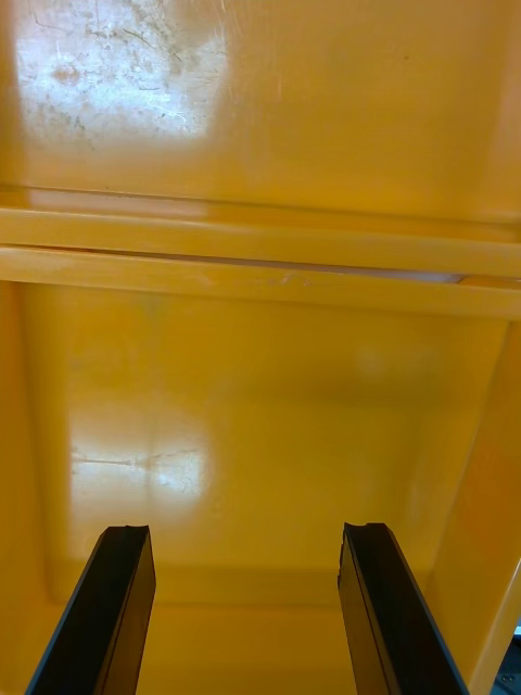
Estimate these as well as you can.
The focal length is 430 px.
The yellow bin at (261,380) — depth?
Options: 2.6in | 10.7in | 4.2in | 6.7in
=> 10.7in
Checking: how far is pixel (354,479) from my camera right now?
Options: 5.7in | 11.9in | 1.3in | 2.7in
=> 11.9in
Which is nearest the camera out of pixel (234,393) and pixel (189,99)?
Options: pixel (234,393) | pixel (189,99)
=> pixel (189,99)
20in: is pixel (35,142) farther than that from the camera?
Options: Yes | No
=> No
